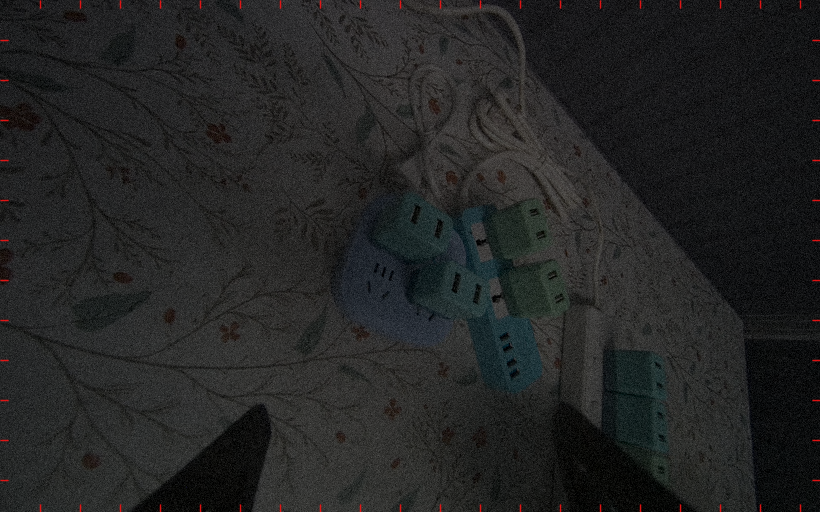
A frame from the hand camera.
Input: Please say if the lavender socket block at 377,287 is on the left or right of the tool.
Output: left
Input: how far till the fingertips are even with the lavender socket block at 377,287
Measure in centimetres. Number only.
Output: 11.3
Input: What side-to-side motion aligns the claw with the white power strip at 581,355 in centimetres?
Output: 18.9 to the right
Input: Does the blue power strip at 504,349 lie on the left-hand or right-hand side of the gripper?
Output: right
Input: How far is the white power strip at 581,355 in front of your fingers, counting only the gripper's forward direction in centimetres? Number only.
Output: 17.1
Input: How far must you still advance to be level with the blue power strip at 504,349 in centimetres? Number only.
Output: 13.3
